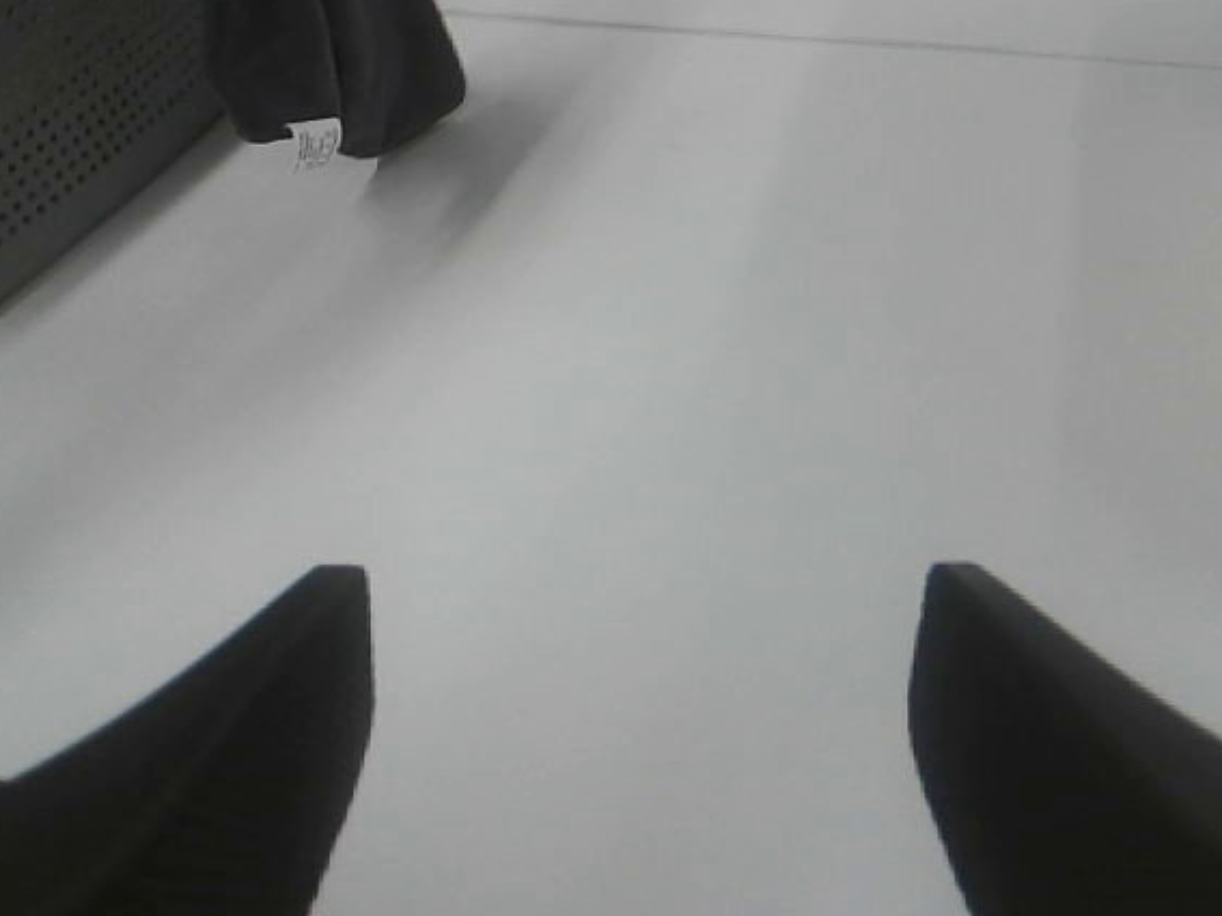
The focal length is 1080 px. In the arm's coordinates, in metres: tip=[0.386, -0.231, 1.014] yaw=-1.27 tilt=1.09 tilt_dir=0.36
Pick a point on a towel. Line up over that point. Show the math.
Towel: at (328, 11)
Going straight down, the gripper lands: below the image
Offset right in the image ≈ -0.151 m
Offset up in the image ≈ 0.395 m
Image right, in the arm's axes = (cos(yaw), sin(yaw)) = (cos(-1.27), sin(-1.27)) = (0.296, -0.955)
Image up, in the arm's axes = (-sin(yaw), cos(yaw)) = (0.955, 0.296)
Move = offset right × image right + offset up × image up = -0.151 × (0.296, -0.955) + 0.395 × (0.955, 0.296) = (0.333, 0.261) m
New position = tip + move = (0.386, -0.231) + (0.333, 0.261) = (0.719, 0.030) m
Length of the move = √(0.333² + 0.261²) = 0.423 m
Lined up to begin with (within 0.02 m)? 0.423 ≥ 0.02, so no
